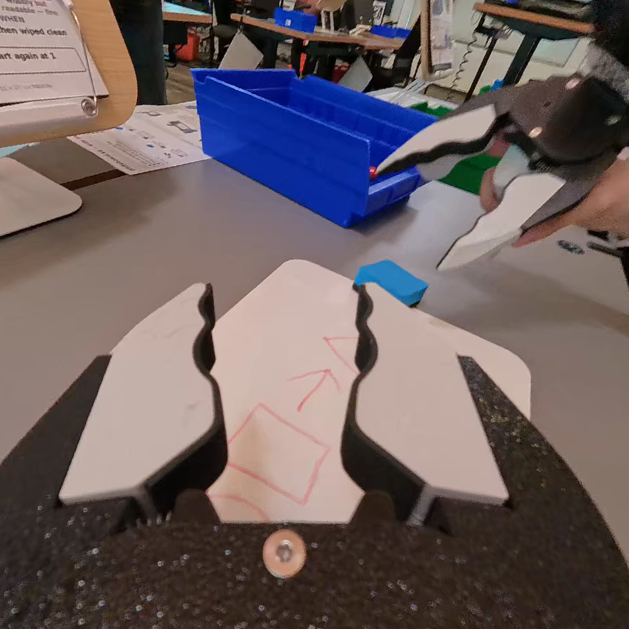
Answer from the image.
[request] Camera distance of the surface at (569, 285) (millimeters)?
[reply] 431 mm, roughly.
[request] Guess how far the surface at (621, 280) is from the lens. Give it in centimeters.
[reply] 46.8 cm.
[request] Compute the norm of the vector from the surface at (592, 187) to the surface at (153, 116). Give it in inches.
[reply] Straight line: 24.8 in.
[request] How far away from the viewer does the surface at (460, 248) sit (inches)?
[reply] 10.2 in from the camera.
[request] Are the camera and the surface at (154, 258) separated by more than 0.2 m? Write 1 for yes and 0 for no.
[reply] 1
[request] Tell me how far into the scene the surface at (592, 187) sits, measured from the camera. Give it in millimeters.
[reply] 270 mm or so.
